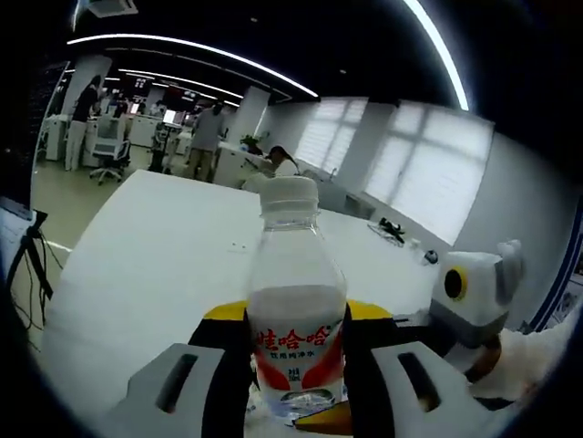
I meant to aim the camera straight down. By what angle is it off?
71°

